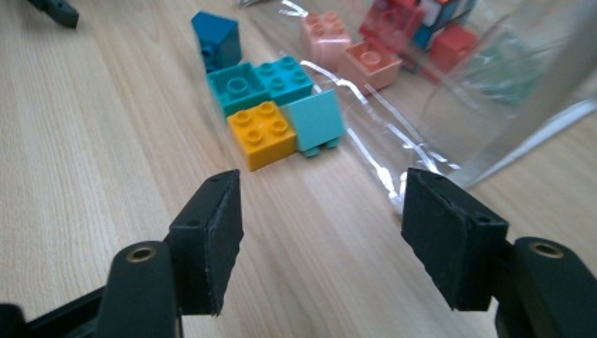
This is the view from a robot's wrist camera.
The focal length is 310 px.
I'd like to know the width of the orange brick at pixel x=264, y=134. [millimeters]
31 millimeters
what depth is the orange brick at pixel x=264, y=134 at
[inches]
7.1 inches
